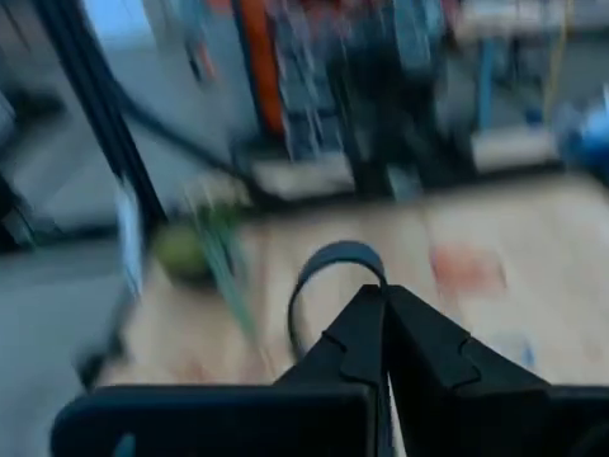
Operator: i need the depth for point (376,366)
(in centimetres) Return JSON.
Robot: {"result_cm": 6.4}
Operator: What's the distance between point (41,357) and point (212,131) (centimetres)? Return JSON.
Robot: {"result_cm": 183.3}
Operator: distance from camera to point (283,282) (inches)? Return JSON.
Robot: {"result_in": 22.1}
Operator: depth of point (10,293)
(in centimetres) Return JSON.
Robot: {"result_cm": 195.1}
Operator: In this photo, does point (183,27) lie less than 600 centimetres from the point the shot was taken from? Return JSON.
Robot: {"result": true}
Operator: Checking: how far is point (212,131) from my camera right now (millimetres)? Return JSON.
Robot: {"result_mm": 2979}
